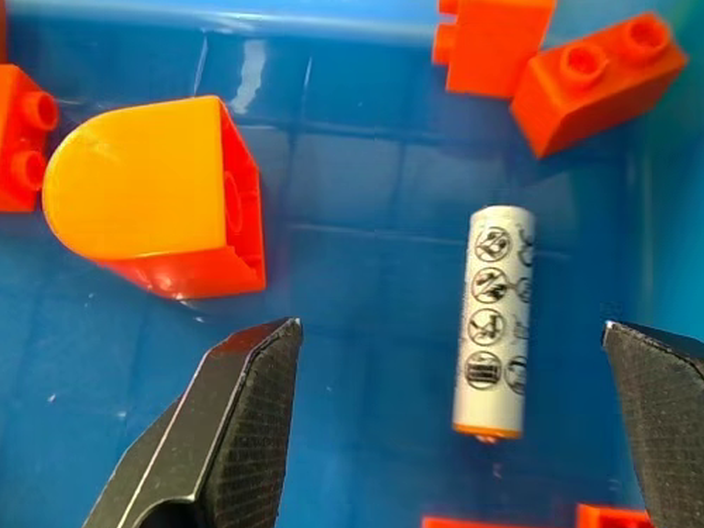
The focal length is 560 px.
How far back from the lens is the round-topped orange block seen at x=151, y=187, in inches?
About 4.6 inches.

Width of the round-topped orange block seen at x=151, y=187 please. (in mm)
About 48 millimeters.

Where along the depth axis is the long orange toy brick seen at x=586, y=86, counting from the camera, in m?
About 0.132 meters.

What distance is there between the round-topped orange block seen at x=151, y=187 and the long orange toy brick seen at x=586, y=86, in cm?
About 10.2 centimeters.

